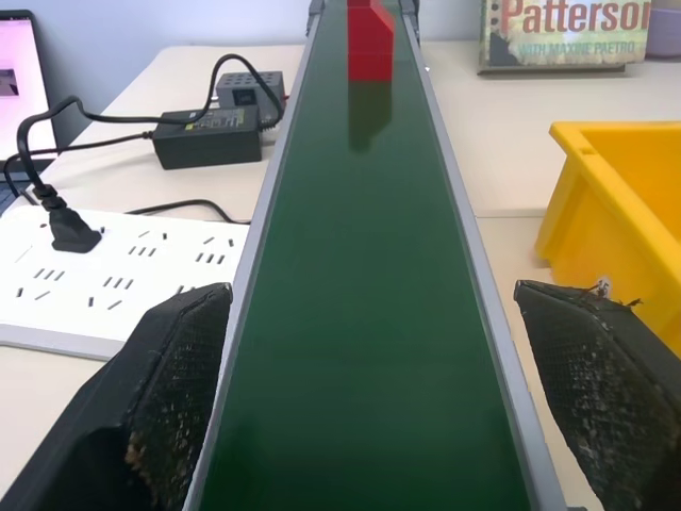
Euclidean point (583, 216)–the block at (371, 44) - 172 millimetres
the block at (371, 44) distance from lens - 276 millimetres
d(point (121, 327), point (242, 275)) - 89 millimetres
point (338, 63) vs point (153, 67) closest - point (338, 63)
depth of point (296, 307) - 142 millimetres
